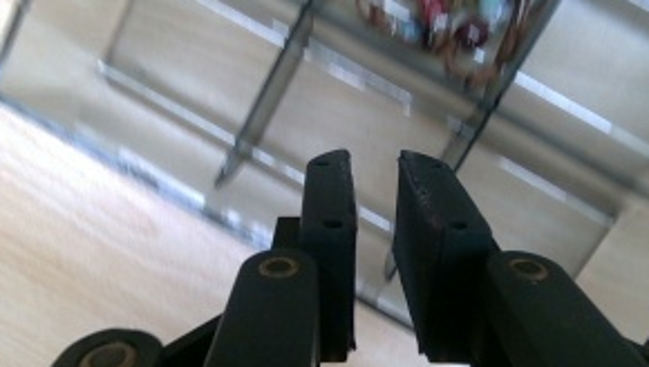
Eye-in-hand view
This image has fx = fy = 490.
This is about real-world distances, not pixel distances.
Measured point to point, point (218, 21) and point (108, 198) are 7.6 centimeters apart.
From point (621, 68) to point (504, 285) it is 11.8 centimeters.
When point (569, 184) and point (504, 285) are compared by camera distance, the farther is point (569, 184).
Measured from the camera, point (164, 242) is 18.0 centimeters away.
In the depth comparison of point (218, 21) and point (142, 350), the closer one is point (142, 350).
